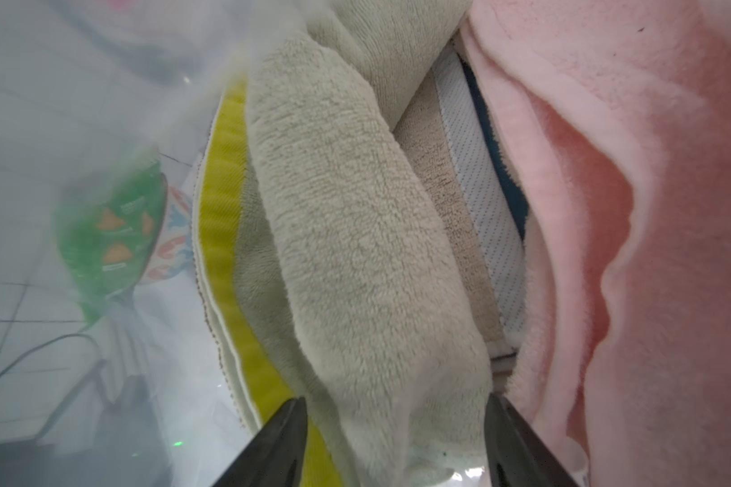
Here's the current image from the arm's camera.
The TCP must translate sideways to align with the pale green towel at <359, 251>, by 1.4 centimeters left.
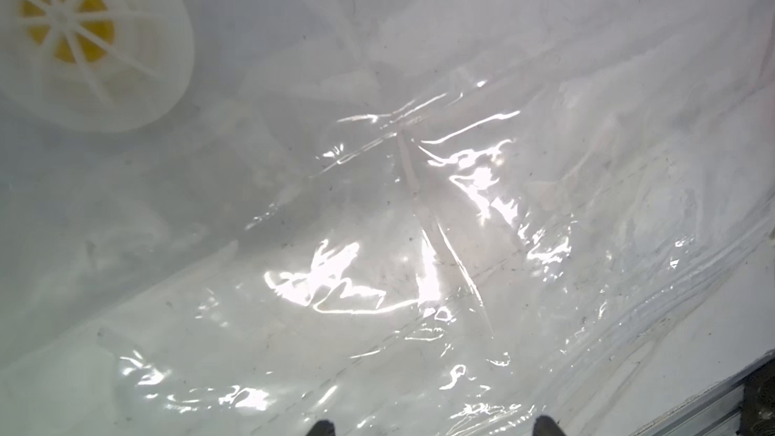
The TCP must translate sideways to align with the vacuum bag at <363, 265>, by 2.3 centimeters left.
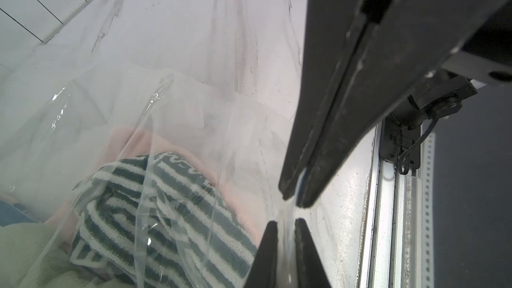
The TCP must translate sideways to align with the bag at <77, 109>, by 35.0 centimeters left.
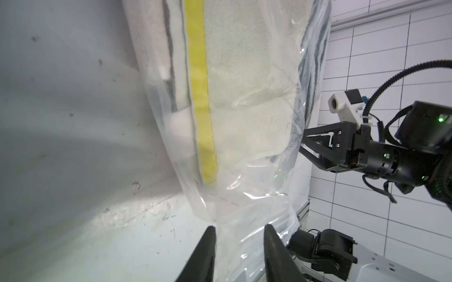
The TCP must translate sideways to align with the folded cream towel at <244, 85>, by 1.1 centimeters right.
